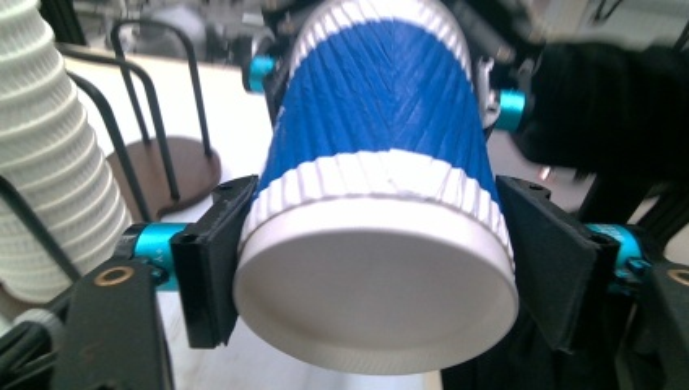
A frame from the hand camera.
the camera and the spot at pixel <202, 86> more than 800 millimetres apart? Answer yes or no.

No.

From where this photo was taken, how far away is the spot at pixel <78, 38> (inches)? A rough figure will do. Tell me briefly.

The spot at pixel <78, 38> sits 43 inches from the camera.

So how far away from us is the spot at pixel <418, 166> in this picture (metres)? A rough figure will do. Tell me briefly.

In this image, the depth of the spot at pixel <418, 166> is roughly 0.07 metres.

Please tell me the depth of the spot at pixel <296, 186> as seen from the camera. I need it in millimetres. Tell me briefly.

From the viewpoint of this photo, the spot at pixel <296, 186> is 69 millimetres away.

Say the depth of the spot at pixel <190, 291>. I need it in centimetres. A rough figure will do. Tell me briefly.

The spot at pixel <190, 291> has a depth from the camera of 7 centimetres.

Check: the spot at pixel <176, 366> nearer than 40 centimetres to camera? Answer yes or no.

Yes.

